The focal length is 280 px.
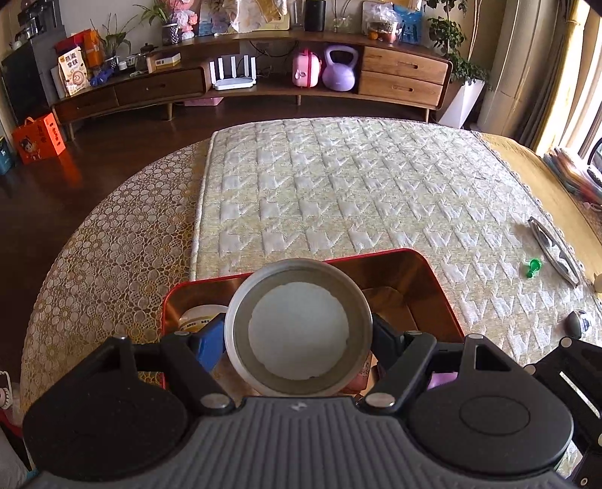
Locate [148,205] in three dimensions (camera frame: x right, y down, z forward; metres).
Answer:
(-0.186, -0.056, 0.313)

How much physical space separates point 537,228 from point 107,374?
1.528 feet

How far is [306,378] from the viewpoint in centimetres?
13.0

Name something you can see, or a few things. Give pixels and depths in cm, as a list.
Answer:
- quilted cloth mat [339, 188]: 33.0 cm
- red tray [418, 278]: 19.7 cm

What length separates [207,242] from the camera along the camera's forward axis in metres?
0.273

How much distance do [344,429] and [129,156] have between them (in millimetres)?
1590

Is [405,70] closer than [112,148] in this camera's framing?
Yes

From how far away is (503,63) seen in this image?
1080 millimetres

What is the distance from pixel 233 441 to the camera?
1.85 inches

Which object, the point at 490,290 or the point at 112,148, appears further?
the point at 112,148

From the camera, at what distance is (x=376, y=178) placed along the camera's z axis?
34.6 cm

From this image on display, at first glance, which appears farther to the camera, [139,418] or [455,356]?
[455,356]

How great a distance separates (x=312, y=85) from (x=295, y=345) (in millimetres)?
1537

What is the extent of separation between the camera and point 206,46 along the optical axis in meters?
1.220

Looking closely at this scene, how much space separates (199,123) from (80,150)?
84.6 cm

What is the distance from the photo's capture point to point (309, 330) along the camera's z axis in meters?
0.139

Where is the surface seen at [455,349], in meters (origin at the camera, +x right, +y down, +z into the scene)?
(0.056, 0.035, 0.084)

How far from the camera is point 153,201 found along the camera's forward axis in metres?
0.317
